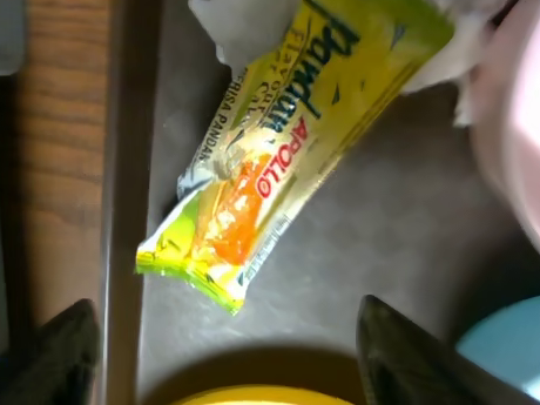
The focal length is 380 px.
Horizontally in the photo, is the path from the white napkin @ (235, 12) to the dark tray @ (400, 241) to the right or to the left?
Right
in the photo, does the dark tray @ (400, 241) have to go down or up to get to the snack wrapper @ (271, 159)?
Up
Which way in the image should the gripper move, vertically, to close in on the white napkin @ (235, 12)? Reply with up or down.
Up
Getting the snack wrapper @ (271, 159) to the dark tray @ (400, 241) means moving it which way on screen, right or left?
Right
